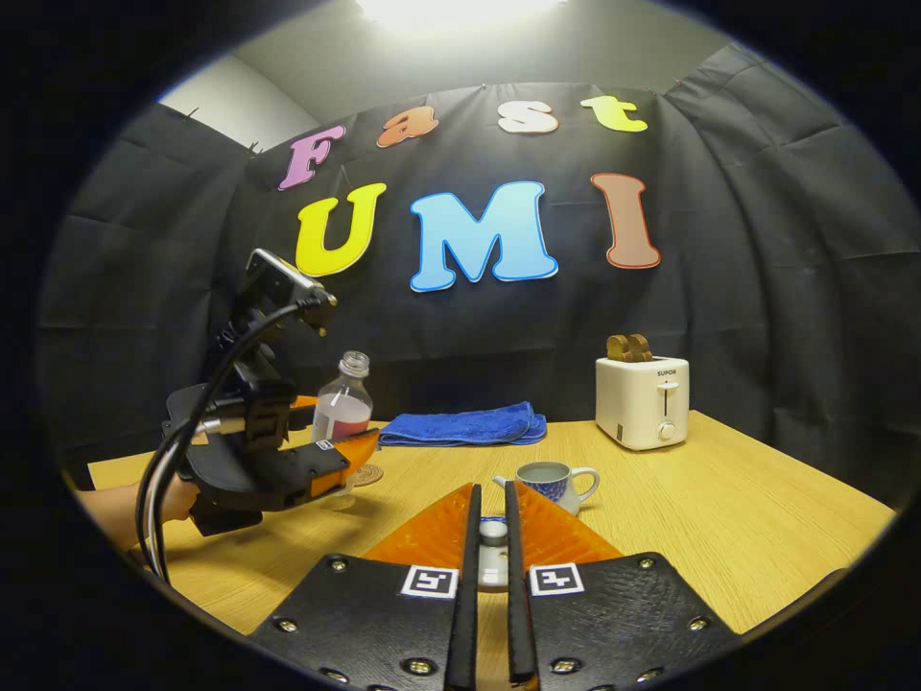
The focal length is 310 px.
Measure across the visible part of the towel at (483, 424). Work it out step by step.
Real span ≈ 33.2 cm
Endpoints: (384, 428), (545, 422)
Apparent span = sqrt((545 - 384)^2 + (428 - 422)^2) = 161 px
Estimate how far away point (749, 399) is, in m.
0.549
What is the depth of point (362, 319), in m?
0.724
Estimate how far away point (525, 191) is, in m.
0.677
